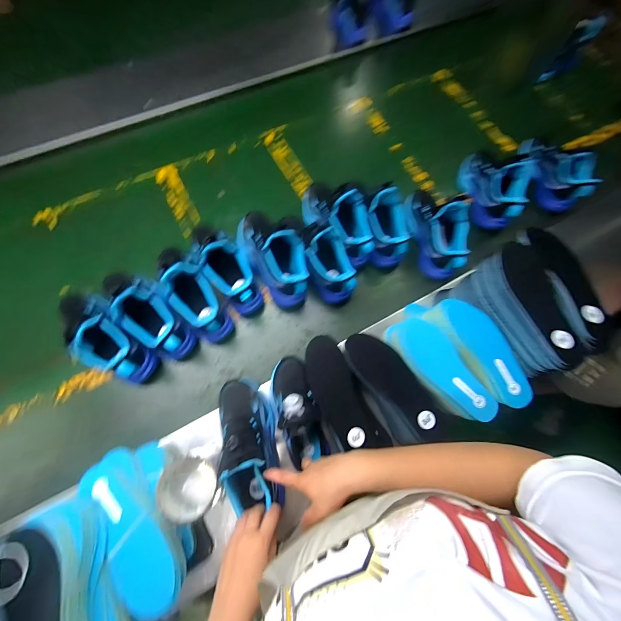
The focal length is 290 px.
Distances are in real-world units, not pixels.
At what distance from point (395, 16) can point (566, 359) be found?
43.81 inches

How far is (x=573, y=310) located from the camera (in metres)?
0.45

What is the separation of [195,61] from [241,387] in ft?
3.20

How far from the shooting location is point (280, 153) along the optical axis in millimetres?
776

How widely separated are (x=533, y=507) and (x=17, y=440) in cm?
77.1

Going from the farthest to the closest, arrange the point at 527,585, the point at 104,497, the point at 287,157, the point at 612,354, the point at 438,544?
1. the point at 612,354
2. the point at 287,157
3. the point at 104,497
4. the point at 438,544
5. the point at 527,585

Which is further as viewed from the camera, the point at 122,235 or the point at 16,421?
the point at 122,235

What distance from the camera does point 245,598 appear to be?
312 millimetres

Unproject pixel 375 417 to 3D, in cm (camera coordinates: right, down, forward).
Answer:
(11.6, 19.3, 51.7)

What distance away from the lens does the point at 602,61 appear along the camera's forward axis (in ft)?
3.16

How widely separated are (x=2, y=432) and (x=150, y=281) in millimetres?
372

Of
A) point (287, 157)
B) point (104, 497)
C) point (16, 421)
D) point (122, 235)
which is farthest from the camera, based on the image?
point (287, 157)

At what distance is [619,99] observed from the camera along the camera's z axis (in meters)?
0.90

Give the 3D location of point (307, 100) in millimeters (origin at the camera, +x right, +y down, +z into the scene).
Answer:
(-9, -594, 811)

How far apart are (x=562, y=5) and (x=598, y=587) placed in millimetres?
1798

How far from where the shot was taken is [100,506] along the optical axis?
0.40 metres

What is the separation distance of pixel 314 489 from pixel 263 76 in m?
1.03

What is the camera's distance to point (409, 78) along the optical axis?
93.8cm

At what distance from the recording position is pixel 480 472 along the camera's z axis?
28.7 cm

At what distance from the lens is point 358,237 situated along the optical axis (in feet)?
2.00

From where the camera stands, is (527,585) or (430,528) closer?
(527,585)

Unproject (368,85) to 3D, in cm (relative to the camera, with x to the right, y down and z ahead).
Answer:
(19.8, -76.9, 97.8)

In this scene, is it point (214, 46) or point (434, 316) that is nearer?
point (434, 316)
